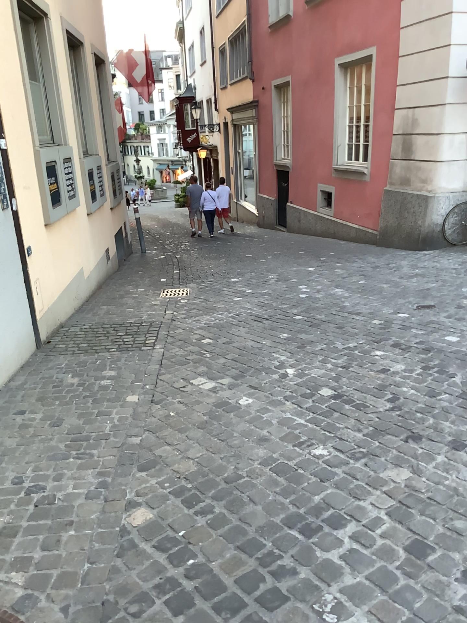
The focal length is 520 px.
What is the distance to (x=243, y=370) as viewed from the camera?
378cm

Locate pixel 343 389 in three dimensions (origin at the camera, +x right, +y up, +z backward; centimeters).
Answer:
(71, -54, -331)

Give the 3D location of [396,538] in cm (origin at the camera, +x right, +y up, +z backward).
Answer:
(61, -87, -193)

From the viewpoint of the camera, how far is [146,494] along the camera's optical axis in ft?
7.60

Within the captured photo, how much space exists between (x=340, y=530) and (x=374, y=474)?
1.43ft

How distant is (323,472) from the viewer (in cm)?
238

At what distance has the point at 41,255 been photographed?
16.1ft

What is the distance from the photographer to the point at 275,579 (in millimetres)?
1769

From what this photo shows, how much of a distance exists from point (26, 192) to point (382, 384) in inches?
134

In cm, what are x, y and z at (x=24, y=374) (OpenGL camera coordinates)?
(-158, -53, -391)

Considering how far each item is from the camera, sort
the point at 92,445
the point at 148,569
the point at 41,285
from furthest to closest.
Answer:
the point at 41,285 > the point at 92,445 > the point at 148,569

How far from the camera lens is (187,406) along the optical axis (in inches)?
127

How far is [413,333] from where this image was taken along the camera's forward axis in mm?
4230

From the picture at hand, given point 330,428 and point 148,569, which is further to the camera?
point 330,428

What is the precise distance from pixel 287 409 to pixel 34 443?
145cm

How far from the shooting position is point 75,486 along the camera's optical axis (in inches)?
94.5

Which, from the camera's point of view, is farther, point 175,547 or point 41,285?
point 41,285

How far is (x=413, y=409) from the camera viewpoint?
9.76ft

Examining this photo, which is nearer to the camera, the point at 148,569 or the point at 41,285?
the point at 148,569

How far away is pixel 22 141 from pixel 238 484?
357cm

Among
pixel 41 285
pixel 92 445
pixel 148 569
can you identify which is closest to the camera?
pixel 148 569

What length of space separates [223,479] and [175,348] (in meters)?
2.07

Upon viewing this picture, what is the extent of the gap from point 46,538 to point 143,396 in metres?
1.40
